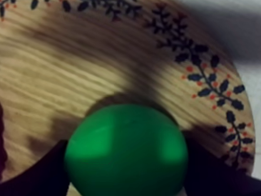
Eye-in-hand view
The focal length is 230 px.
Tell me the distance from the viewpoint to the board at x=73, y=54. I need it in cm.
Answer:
15 centimetres
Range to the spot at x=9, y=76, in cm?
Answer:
16 centimetres
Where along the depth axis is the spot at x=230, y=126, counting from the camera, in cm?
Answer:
14 centimetres
